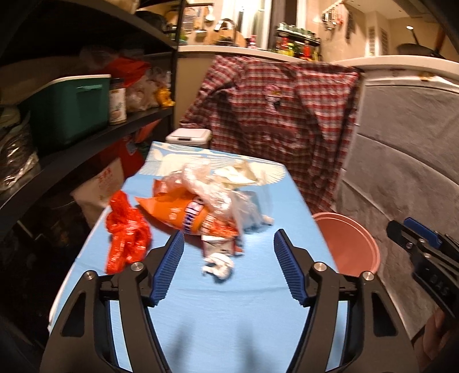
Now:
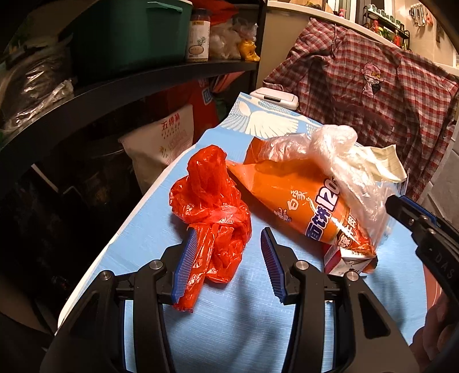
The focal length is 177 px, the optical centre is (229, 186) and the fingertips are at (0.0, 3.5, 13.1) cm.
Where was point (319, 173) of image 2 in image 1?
[190, 194]
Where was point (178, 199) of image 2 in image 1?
[108, 223]
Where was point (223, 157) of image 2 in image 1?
[125, 196]
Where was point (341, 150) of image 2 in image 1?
[201, 175]
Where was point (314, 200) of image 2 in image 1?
[184, 211]
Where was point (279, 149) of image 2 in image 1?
[167, 183]
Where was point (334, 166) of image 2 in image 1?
[195, 187]
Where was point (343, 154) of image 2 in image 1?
[202, 177]
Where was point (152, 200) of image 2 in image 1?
[97, 230]
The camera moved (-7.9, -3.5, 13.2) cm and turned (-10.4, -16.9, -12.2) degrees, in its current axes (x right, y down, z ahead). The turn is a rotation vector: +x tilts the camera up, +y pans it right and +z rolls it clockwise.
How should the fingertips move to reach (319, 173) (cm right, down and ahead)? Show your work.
Same point in image 1: (190, 194)
Lens distortion: too large to triangulate
Depth by eye ≈ 19.2 cm
Right of the camera ≈ 10.8 cm
Down from the camera ≈ -1.6 cm
Offset = (right, down, depth) - fingertips = (10.8, -1.6, 19.2) - (0.0, 3.5, 13.1) = (10.8, -5.1, 6.1) cm
Is that point where the fingertips would close? no
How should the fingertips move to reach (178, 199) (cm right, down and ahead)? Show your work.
Same point in image 1: (108, 223)
Lens distortion: too large to triangulate
Depth by eye ≈ 16.1 cm
Right of the camera ≈ -4.9 cm
Down from the camera ≈ 1.2 cm
Offset = (right, down, depth) - fingertips = (-4.9, 1.2, 16.1) - (0.0, 3.5, 13.1) = (-4.9, -2.3, 3.0) cm
Is that point where the fingertips would close? no
